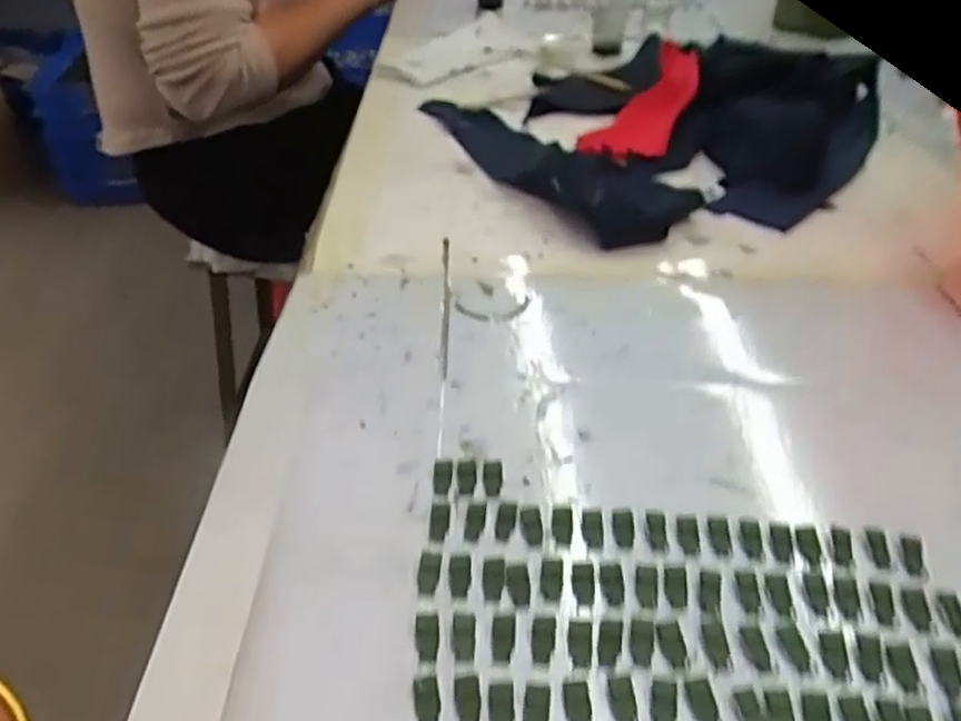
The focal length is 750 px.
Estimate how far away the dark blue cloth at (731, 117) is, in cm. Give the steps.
Edge pixels: (421, 111), (879, 60)
Physical span ≈ 31.5 cm
Span in pixels = √((879 - 421)² + (111 - 60)²) = 461 px
Depth = focal length · physical span / span in pixels = 750 · 31.5 / 461 = 51.2 cm
